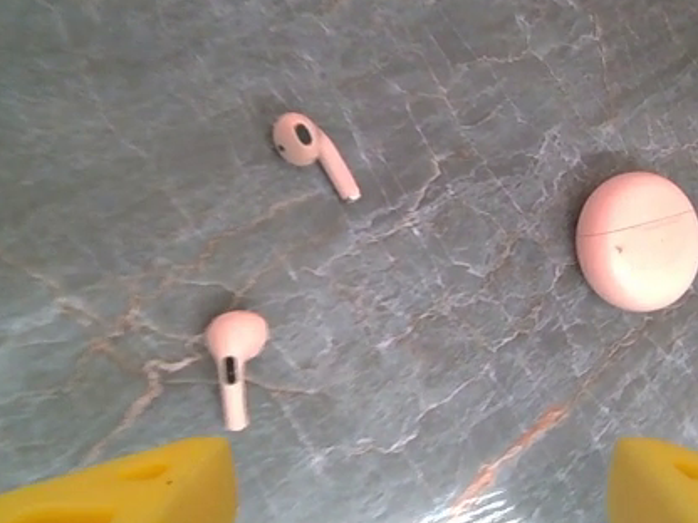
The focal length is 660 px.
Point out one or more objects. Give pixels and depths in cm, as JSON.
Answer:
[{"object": "round pink case", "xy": [641, 240], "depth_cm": 21.5}]

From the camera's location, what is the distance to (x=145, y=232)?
18.6 centimetres

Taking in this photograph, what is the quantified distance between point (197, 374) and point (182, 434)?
1.6cm

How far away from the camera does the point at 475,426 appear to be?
0.217 meters

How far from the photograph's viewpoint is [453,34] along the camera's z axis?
0.718 ft

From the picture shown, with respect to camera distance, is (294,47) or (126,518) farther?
(294,47)

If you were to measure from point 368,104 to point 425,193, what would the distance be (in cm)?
3.4

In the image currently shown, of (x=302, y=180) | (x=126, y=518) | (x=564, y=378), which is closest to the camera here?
(x=126, y=518)

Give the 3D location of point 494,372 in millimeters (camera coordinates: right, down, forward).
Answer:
(49, 37, 220)

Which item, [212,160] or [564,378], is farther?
[564,378]

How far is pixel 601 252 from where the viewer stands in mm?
216

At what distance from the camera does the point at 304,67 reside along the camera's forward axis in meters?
0.202

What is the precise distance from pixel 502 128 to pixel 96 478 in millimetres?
181

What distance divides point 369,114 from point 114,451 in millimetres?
121

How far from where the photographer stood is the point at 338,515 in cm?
20.1

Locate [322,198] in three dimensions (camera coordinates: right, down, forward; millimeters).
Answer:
(-8, -19, 203)

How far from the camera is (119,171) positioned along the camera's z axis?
0.605 feet

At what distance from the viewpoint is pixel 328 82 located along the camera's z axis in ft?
0.669
